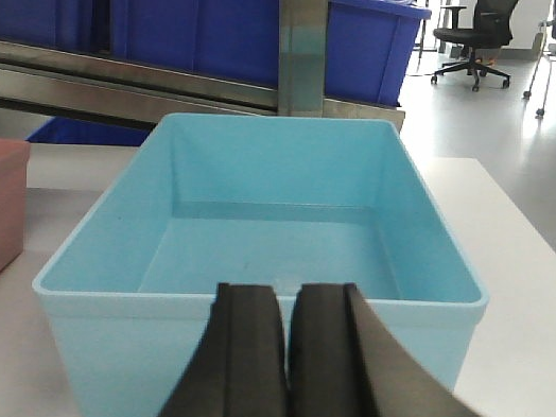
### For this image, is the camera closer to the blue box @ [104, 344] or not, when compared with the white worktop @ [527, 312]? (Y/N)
Y

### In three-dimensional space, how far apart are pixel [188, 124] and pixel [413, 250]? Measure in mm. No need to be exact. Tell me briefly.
Best guess: 269 mm.

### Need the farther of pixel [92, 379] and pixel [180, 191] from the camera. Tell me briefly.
Pixel [180, 191] is deeper.

